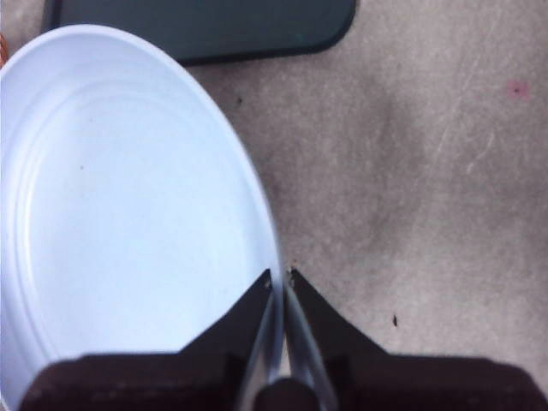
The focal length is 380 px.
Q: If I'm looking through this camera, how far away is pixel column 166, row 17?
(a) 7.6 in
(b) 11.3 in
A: b
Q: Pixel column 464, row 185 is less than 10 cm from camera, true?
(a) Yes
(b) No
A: b
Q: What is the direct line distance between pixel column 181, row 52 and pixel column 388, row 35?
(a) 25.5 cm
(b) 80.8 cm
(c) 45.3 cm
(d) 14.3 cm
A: d
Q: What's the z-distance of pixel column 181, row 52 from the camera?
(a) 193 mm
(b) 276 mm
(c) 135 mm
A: b
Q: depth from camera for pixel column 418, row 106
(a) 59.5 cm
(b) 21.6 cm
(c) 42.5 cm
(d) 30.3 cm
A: b
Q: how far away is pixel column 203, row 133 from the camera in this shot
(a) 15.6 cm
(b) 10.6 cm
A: a
